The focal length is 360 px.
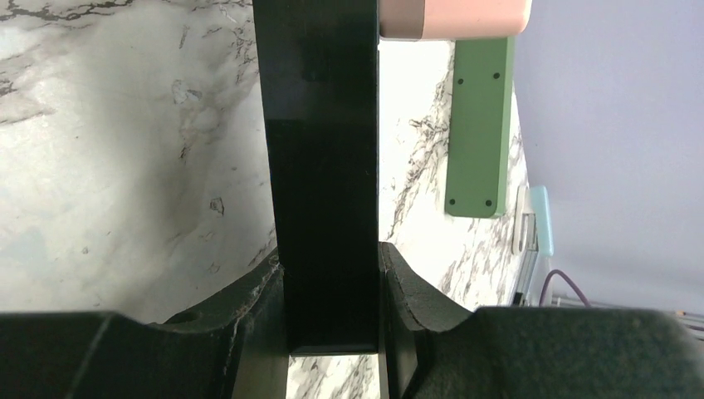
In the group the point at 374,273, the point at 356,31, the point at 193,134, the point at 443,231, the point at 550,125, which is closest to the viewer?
the point at 356,31

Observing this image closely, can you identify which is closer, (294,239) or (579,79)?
(294,239)

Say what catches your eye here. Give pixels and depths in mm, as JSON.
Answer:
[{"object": "pink block", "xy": [452, 17], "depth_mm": 103}, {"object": "black socket strip", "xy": [324, 166], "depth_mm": 100}]

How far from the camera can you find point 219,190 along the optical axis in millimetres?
147

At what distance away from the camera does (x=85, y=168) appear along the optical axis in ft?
0.362

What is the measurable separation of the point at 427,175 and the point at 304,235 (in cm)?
20.9

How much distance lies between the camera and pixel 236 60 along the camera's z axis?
0.151m

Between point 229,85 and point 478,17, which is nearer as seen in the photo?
point 478,17

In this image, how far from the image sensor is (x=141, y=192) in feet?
0.406

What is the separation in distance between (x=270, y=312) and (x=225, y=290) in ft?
0.043

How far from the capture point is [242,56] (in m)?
0.154

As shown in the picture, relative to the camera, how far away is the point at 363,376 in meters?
0.235

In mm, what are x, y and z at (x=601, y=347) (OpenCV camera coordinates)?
(23, 13, 33)

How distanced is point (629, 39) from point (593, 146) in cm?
16.4

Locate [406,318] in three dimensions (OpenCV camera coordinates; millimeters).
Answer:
(10, 23, 72)

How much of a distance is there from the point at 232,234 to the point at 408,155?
157 mm

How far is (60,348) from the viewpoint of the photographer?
3.2 centimetres

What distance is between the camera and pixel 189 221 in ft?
0.452
